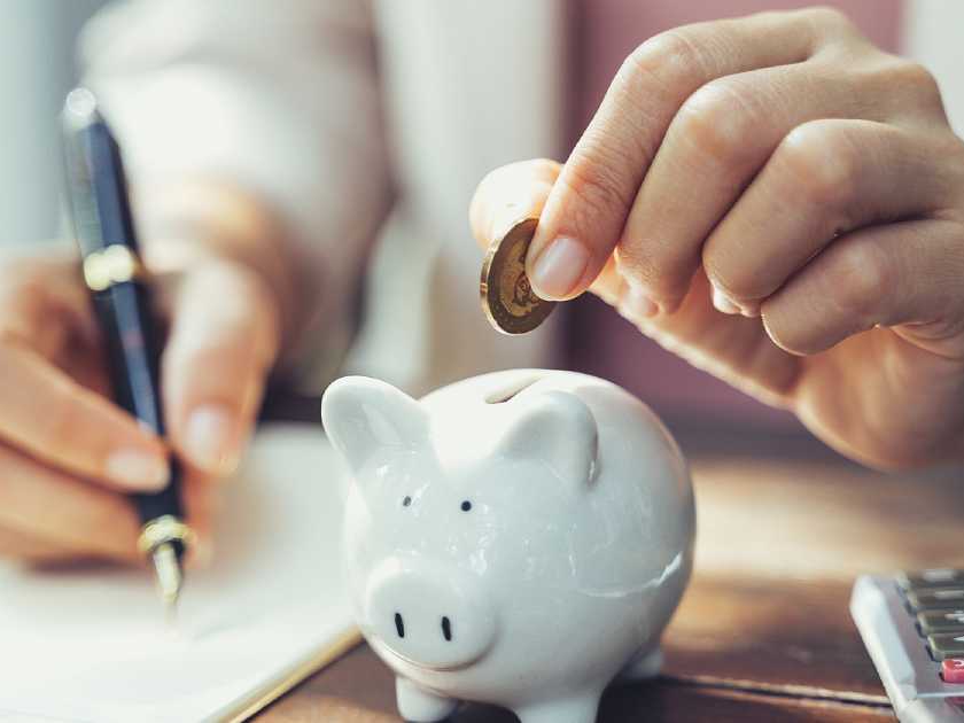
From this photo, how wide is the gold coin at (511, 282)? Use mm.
20 millimeters.
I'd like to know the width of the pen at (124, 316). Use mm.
13 millimeters.
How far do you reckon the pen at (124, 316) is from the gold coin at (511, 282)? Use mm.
153 millimeters.
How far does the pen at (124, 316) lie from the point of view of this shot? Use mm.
459 millimeters.
